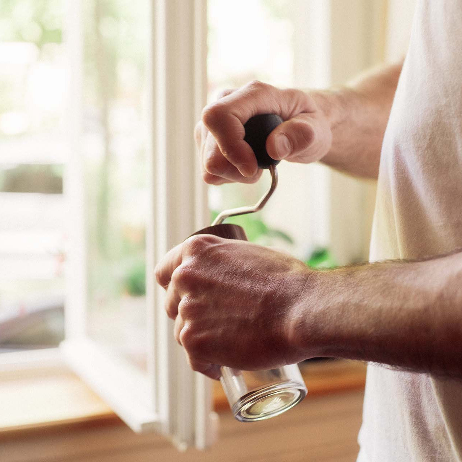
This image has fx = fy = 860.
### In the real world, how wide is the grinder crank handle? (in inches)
1.3

